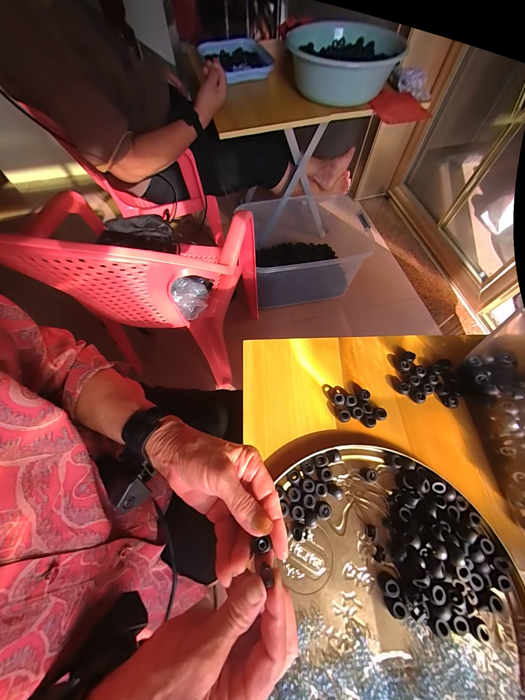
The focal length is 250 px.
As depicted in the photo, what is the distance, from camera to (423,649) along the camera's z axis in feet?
0.800

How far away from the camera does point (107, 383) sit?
303 mm

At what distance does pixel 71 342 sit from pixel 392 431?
427 mm

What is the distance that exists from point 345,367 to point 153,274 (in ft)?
1.053

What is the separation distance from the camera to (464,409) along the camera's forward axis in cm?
35.1

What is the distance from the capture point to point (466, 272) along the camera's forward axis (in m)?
1.023

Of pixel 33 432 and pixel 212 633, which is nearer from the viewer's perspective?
pixel 212 633

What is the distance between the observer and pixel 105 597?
269 mm

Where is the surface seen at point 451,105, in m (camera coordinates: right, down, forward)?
(0.760, -0.982, 1.011)

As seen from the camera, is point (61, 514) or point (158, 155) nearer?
point (61, 514)

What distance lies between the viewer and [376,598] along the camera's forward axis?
26.4cm

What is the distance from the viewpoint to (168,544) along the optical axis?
1.053 ft

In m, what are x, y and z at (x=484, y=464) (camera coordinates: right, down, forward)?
(0.285, 0.146, 0.323)

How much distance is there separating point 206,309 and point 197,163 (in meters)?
0.493

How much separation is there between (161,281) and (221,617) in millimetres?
404

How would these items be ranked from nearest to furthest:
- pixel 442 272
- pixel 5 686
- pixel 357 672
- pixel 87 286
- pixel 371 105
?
pixel 5 686, pixel 357 672, pixel 87 286, pixel 371 105, pixel 442 272

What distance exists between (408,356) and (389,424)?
0.108 metres

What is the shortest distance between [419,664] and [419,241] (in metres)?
1.401

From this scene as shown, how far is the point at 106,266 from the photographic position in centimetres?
33.2

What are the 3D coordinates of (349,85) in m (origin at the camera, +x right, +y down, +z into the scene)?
(0.215, -0.657, 0.626)

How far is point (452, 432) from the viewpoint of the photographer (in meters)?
0.339

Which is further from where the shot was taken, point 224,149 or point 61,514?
point 224,149

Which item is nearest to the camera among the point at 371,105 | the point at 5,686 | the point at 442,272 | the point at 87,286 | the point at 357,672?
the point at 5,686
